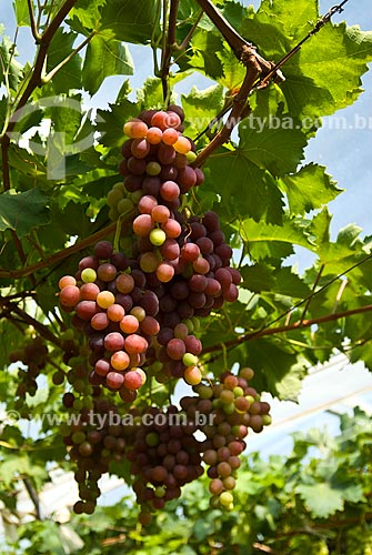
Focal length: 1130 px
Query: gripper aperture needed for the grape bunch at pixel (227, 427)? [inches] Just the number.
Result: 3.8
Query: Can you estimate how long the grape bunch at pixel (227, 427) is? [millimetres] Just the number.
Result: 172
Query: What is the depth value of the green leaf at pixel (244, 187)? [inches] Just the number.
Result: 52.7
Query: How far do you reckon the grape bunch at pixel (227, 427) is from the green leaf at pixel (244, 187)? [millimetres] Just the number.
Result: 317
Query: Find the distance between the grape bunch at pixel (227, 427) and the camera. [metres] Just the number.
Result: 1.440
